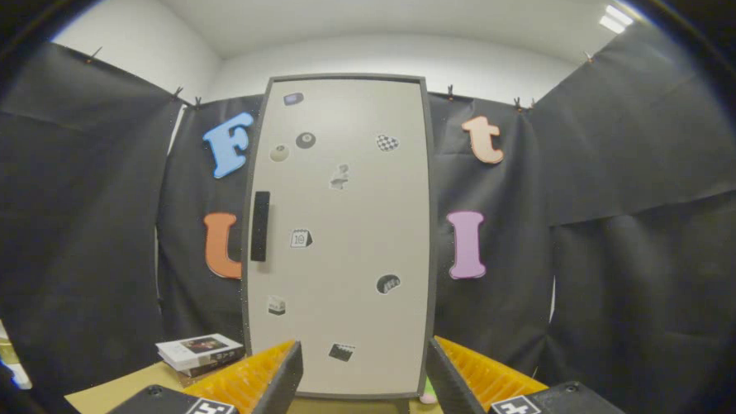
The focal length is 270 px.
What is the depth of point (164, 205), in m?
1.002
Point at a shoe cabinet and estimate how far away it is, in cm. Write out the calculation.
Pixel: (339, 235)
Edges: (248, 235), (431, 237)
Apparent size = √((431 - 248)² + (237 - 235)²) = 183 px
True size ≈ 34.6 cm
Distance from the camera = focal length · true size / apparent size = 270 · 34.6 / 183 = 51.0 cm
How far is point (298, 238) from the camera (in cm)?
50.4
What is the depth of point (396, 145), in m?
0.506
